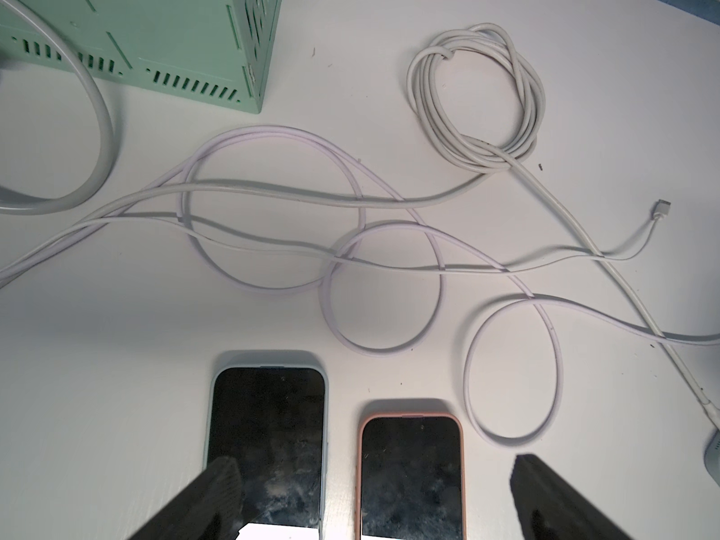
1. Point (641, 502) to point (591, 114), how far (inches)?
13 inches.
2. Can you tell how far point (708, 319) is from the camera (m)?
0.26 metres.
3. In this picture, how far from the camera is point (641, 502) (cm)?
22 centimetres.
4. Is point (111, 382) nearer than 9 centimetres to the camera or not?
No.
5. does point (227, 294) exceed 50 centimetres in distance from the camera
No.
